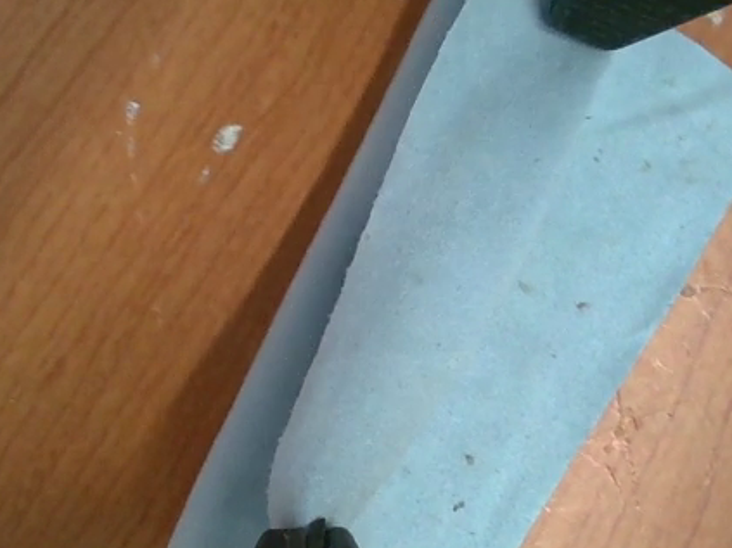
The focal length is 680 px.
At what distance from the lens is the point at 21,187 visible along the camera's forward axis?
0.393 feet

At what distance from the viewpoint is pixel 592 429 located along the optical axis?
13.2 centimetres

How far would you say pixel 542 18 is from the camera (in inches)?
5.23

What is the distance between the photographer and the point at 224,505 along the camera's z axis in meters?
0.120

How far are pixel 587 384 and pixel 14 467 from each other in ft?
0.355

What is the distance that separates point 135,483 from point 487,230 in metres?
0.080

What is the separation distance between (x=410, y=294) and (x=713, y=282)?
0.060m

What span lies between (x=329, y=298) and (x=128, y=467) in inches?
1.91

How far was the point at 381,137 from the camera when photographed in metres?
0.130

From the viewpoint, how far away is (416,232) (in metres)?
0.128

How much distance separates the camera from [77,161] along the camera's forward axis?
4.79 inches

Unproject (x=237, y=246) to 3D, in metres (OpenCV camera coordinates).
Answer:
(-0.024, -0.005, 0.125)

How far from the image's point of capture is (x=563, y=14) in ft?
0.412

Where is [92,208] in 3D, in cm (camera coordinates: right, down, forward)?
(-5.0, -1.2, 12.1)

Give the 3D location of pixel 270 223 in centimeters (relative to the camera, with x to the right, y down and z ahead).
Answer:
(-1.8, -0.9, 12.6)

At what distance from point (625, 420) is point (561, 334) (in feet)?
0.070

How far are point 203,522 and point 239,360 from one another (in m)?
0.031

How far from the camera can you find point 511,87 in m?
0.132
